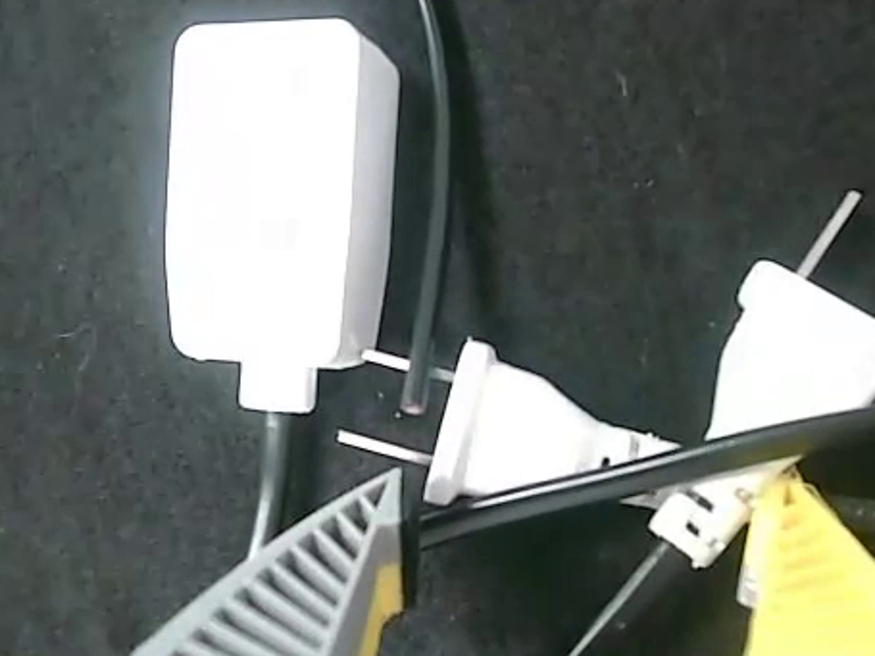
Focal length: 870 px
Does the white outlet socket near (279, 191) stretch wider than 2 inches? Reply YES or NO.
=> NO
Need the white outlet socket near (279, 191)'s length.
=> 2.3 inches
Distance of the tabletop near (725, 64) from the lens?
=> 5.1 inches
